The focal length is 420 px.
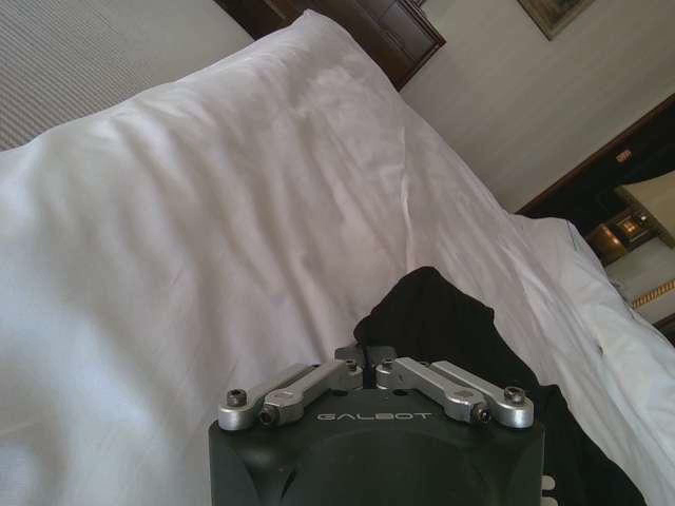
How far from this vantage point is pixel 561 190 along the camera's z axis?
3.393m

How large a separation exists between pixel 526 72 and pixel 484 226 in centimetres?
272.1

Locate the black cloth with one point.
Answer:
(443, 317)

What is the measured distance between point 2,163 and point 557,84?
3656 millimetres

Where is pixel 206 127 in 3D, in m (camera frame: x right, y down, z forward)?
(-0.116, -0.115, 0.360)

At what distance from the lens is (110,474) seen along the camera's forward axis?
0.488 feet

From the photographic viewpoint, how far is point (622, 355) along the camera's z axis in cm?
98.8

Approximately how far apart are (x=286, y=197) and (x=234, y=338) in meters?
0.191

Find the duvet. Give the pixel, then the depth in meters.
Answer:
(212, 211), 0.284 meters

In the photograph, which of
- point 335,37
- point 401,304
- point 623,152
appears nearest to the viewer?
point 401,304

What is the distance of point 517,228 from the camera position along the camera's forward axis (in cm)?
147.0

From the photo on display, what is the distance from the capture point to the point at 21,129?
1.455 feet

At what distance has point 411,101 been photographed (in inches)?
128.43

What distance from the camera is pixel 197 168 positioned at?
307 millimetres

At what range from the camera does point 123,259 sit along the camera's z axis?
0.209 metres

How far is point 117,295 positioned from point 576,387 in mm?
705

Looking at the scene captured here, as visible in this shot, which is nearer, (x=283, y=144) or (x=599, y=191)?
(x=283, y=144)

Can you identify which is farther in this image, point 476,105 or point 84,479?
point 476,105

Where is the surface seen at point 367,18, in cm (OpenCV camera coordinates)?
(17.6, -149.7, 256.8)
